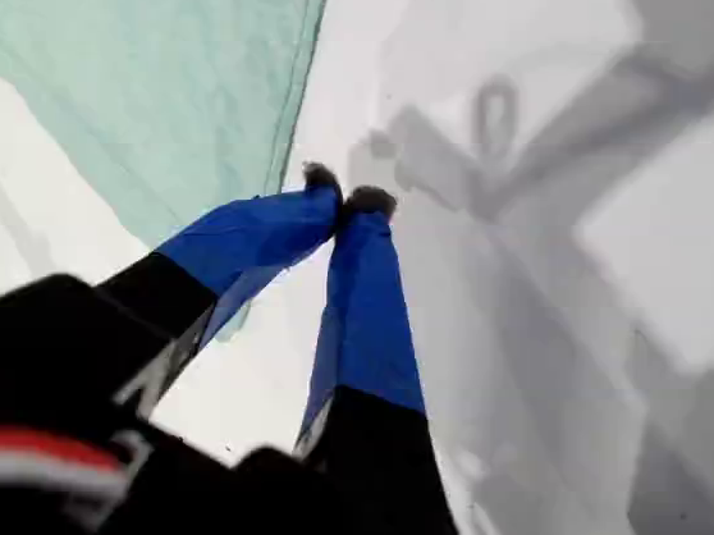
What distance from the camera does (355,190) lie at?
0.168m

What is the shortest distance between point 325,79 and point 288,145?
23 mm

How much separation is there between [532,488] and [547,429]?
1.7 centimetres

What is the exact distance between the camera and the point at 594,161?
0.123 m

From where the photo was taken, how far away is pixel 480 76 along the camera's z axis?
0.136 m

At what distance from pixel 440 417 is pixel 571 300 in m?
0.052

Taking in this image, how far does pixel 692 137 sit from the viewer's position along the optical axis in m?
0.109

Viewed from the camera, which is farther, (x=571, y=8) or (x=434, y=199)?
(x=434, y=199)

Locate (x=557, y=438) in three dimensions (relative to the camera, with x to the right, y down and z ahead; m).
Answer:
(0.045, 0.039, 0.144)

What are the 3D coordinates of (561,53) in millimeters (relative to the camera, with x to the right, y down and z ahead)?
(39, -41, 122)

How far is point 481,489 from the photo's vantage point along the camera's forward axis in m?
0.163

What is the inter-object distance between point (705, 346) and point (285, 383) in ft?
0.432

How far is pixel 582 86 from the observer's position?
0.121 m

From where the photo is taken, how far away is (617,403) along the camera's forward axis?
0.132 meters

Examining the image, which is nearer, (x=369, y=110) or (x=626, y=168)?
(x=626, y=168)

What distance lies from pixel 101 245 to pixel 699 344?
0.850 ft

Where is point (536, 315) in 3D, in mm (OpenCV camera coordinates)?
(40, 11, 140)

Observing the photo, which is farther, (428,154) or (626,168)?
(428,154)

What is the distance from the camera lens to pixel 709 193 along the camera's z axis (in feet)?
0.361

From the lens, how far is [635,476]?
133mm

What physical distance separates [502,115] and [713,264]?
5.0 cm
